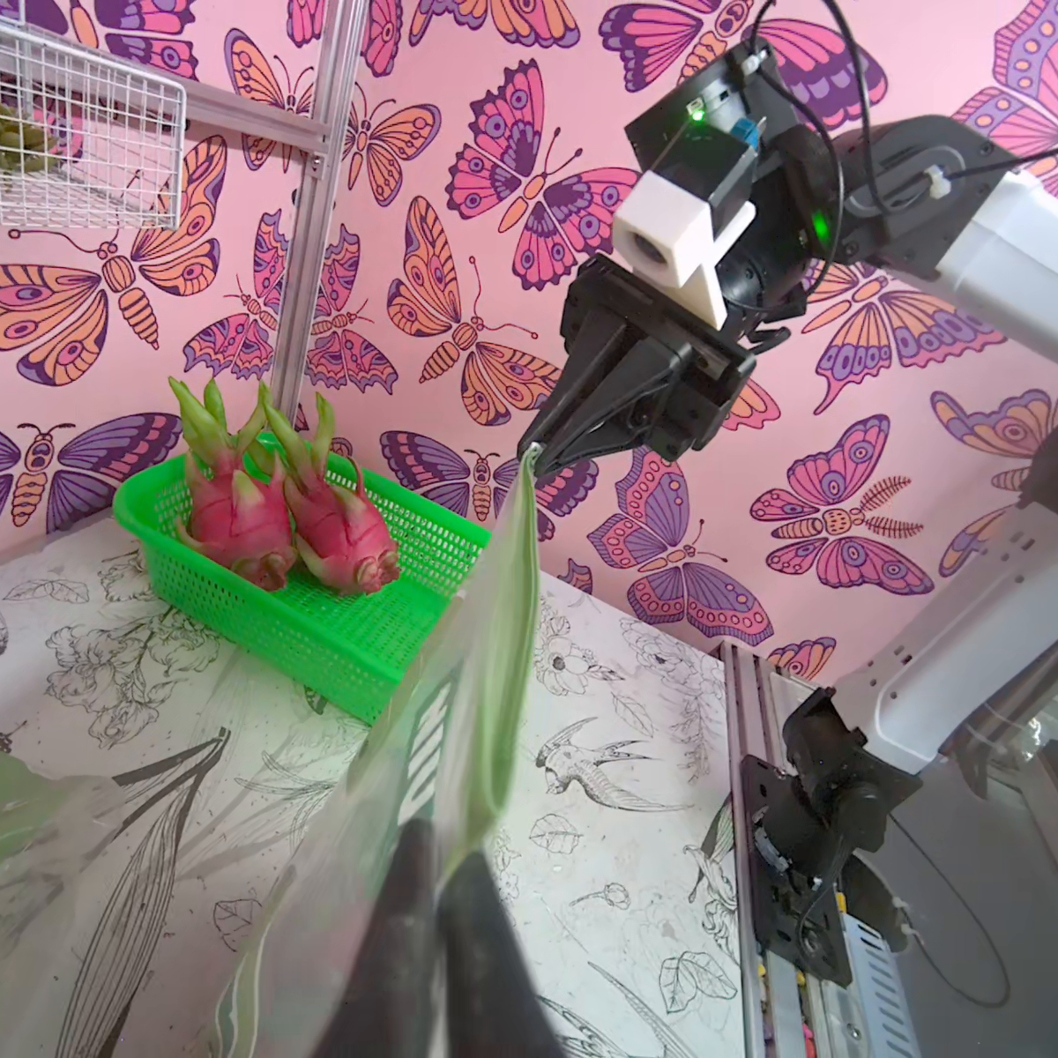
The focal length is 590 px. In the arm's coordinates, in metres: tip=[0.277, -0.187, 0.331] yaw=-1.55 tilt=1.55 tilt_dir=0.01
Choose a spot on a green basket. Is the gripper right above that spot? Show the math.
Green basket: at (344, 644)
Where the gripper would land: below the image
Offset right in the image: about -0.022 m
Offset up in the image: about 0.303 m
Image right, in the arm's axes = (cos(yaw), sin(yaw)) = (cos(-1.55), sin(-1.55)) = (0.021, -1.000)
Image up, in the arm's axes = (-sin(yaw), cos(yaw)) = (1.000, 0.021)
Move = offset right * image right + offset up * image up = -0.022 * (0.021, -1.000) + 0.303 * (1.000, 0.021) = (0.303, 0.028) m
Goal = tip + move = (0.277, -0.187) + (0.303, 0.028) = (0.580, -0.159) m
Length of the move = sqrt(0.303^2 + 0.028^2) = 0.304 m
Lined up (within 0.02 m)? 0.304 >= 0.02, so no
